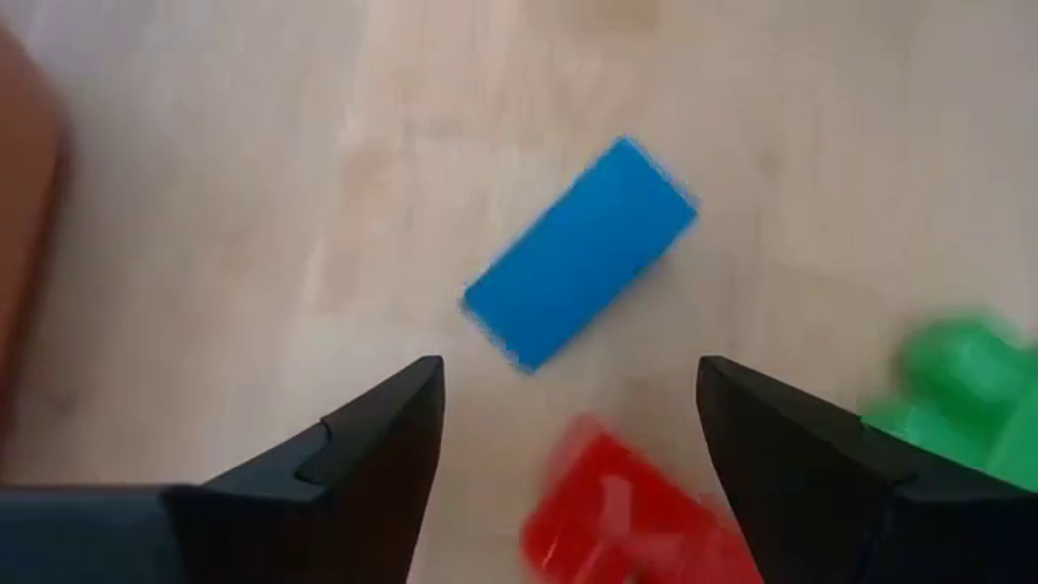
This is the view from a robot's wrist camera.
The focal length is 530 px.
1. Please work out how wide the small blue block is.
28 mm
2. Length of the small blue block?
62 mm
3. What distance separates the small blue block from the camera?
138 mm
